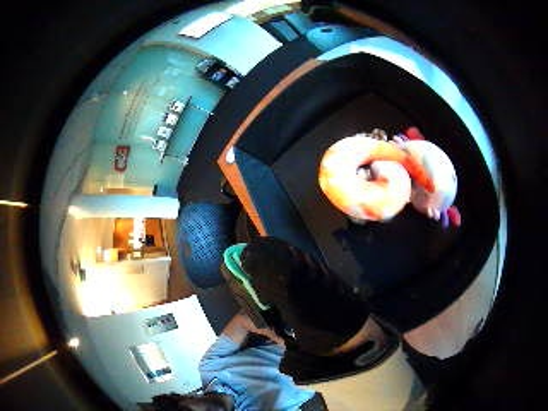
What's the depth to point (305,237) in centimeters?

25.8 centimeters

Say which is nearer to the lens: point (182,214) or point (317,172).

point (317,172)

how much deeper in the frame is point (232,213) than point (315,244)
I need it in centimeters.

45.2 centimeters

I'd like the distance from the camera to point (305,247). I need it in centimeters.

23.8 centimeters

From the camera, how far is point (333,233) in centimeters?

24.9 centimeters

Estimate the real-world distance between point (305,237) and point (182,214). I need it in centimeters.

62.7 centimeters

